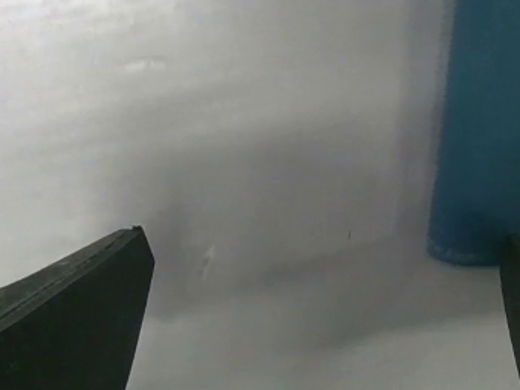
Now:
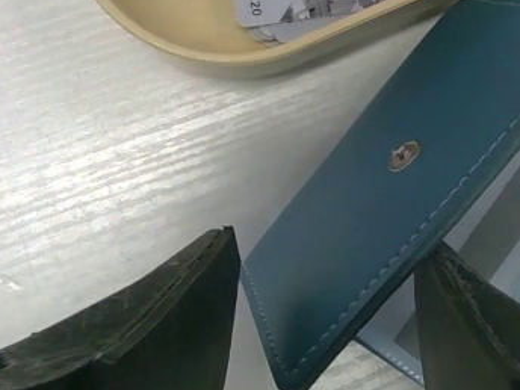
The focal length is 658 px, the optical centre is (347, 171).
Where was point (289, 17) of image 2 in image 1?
out of view
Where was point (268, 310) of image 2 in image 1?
moved
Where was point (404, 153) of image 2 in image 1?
moved
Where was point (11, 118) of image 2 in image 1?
out of view
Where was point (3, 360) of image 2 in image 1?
on the gripper
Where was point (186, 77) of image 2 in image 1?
out of view
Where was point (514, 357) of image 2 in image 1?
on the gripper
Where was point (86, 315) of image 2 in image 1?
on the gripper
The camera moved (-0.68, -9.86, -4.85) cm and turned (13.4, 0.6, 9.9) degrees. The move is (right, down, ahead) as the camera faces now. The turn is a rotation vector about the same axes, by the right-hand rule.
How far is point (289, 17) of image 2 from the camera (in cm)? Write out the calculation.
In image 1: out of view, so can't triangulate
Depth ~ 19.6 cm
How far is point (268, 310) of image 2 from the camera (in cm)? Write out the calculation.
In image 1: it moved, so can't triangulate
Depth ~ 15.6 cm
